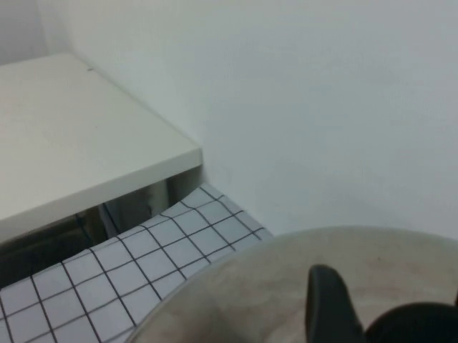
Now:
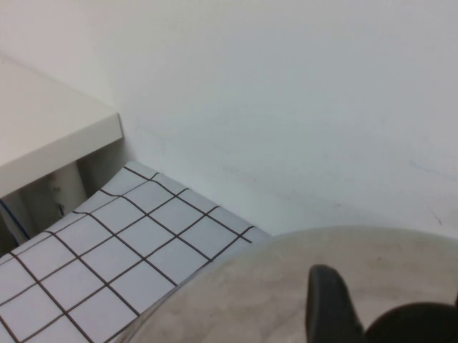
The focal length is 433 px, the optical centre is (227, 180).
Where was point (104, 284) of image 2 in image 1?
[176, 269]
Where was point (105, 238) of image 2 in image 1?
[180, 237]
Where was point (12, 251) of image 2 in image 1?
[118, 236]
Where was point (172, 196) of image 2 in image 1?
[230, 214]
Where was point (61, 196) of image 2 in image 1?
[153, 201]
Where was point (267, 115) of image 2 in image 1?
[300, 173]
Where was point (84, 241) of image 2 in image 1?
[166, 237]
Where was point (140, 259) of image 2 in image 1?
[202, 256]
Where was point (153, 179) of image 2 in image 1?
[219, 199]
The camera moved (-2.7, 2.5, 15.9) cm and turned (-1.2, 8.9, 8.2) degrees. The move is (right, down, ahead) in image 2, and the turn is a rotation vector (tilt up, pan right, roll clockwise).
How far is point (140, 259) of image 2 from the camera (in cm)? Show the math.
In image 1: (202, 256)
Lens distortion: small
Without the rotation = (202, 256) rotated by (1.2, -8.9, -8.2) degrees = (145, 256)
Disparity in x = 145 - 140 = 5 px, too small to triangulate
Depth by eye ≈ 38.8 cm
